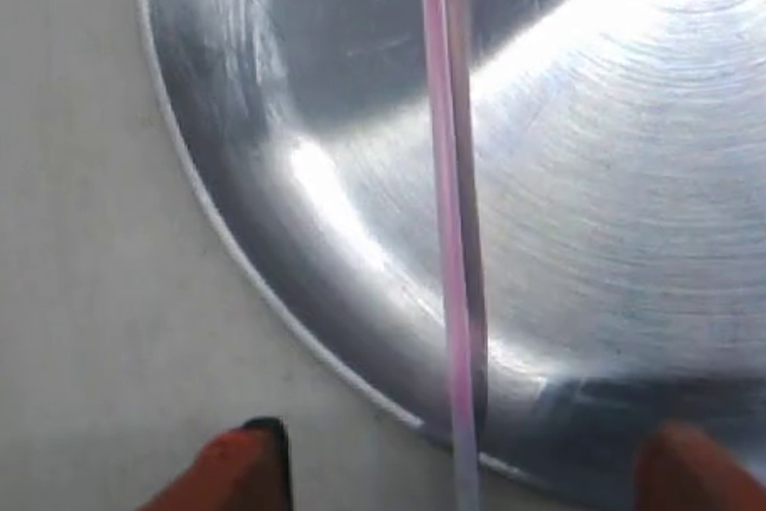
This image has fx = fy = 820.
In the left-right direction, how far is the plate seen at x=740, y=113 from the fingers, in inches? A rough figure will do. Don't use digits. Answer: Right: two inches.
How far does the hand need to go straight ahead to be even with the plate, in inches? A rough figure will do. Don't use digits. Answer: Three inches.
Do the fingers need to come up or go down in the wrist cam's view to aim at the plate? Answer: Up.
